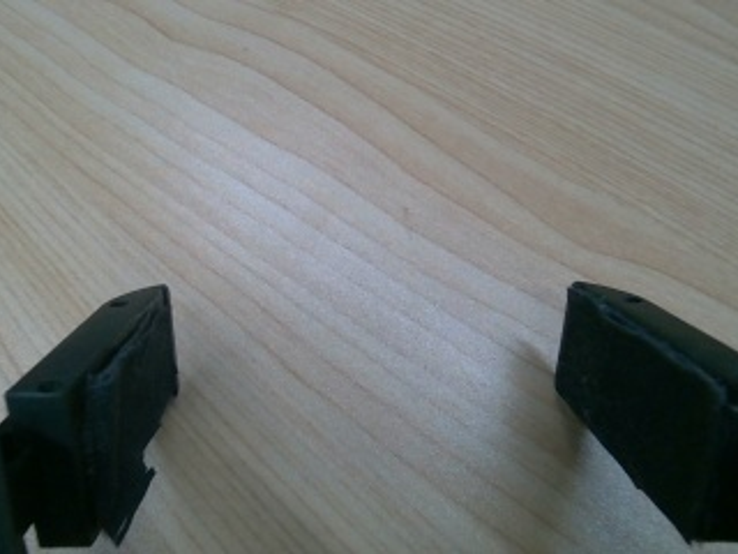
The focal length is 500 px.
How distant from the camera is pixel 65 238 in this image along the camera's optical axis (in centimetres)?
11.3

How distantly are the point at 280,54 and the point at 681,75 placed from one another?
0.395ft

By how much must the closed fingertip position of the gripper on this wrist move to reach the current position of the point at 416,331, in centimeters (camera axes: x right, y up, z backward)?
(1.2, -0.5, 0.3)

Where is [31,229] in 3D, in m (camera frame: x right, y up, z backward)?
(-0.082, 0.011, -0.113)

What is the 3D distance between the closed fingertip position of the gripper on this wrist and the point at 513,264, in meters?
0.037

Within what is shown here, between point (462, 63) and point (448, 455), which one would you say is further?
point (462, 63)

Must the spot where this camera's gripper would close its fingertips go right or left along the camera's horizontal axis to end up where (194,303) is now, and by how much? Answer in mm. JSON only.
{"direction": "left", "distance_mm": 37}

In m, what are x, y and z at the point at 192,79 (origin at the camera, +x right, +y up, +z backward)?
(-0.052, 0.058, -0.142)

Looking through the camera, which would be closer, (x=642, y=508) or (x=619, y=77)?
(x=642, y=508)

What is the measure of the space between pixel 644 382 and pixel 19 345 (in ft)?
0.379

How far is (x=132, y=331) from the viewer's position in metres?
0.069

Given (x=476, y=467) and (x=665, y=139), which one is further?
(x=665, y=139)

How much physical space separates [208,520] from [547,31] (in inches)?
6.61

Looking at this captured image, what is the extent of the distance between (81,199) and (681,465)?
0.130m

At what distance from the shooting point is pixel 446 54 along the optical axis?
0.156 meters

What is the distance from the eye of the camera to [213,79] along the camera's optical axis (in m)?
0.143

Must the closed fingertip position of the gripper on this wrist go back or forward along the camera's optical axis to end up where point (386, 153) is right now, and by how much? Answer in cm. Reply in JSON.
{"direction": "forward", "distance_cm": 2.2}

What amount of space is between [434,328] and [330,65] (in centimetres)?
8.8

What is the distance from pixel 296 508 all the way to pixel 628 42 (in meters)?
0.167

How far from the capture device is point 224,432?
96 millimetres

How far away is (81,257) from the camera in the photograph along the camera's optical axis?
111 mm

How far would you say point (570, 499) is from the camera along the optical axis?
0.314 feet

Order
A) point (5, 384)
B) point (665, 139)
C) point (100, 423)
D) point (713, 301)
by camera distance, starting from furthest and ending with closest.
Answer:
point (665, 139) > point (713, 301) > point (5, 384) > point (100, 423)

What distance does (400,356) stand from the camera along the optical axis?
0.107 metres

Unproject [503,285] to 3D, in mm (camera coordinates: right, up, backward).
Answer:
(30, -2, -117)

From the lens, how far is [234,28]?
15.5cm

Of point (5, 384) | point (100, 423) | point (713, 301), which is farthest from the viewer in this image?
point (713, 301)
